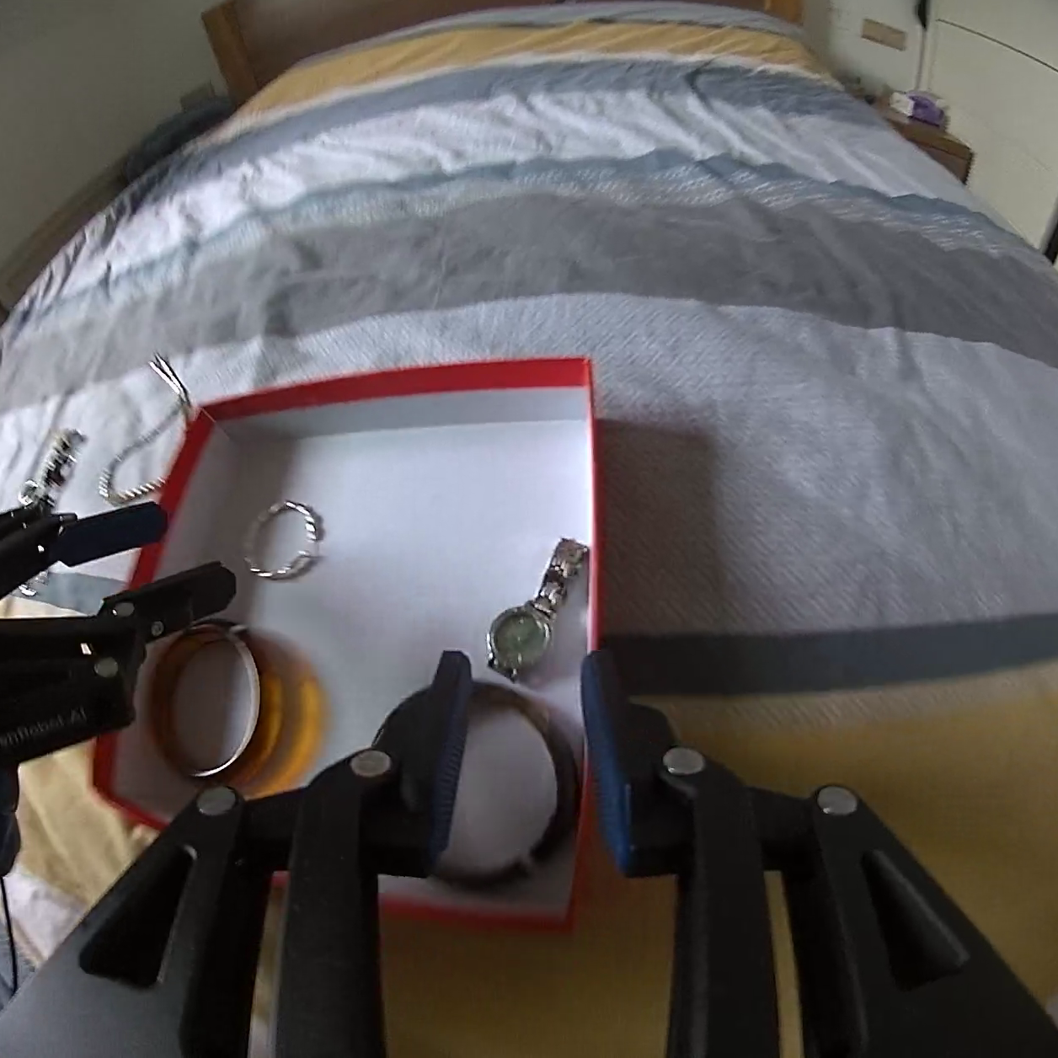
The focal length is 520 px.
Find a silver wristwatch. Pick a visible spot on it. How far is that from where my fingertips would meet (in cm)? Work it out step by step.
Where the fingertips would meet: at (531, 671), depth: about 12.9 cm
Silver wristwatch: at (521, 633), depth: about 18.4 cm
Ahead = object depth - fingertip depth = 18.4 - 12.9 = 5.5 cm
Right of the fingertips: about -0.3 cm
Down from the fingertips: about 0.1 cm
Distance = sqrt(ahead^2 + right^2 + down^2) = sqrt(5.5^2 + (-0.3)^2 + 0.1^2) = 5.5 cm
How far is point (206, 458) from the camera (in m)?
0.24
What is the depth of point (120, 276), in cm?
48.7
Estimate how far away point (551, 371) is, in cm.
20.8
